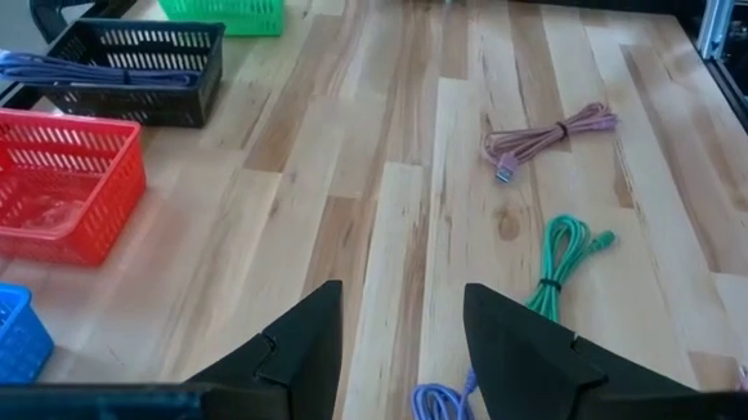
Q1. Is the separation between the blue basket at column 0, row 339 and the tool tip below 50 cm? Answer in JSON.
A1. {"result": true}

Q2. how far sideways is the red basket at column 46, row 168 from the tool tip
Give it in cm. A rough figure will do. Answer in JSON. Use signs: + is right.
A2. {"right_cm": -29}

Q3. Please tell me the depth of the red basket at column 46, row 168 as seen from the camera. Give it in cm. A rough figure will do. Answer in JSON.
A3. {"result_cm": 36}

